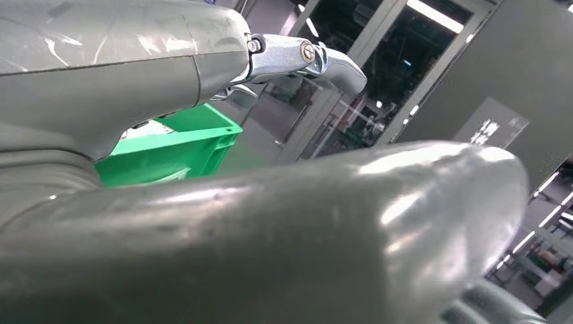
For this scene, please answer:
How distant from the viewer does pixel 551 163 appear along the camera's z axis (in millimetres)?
305
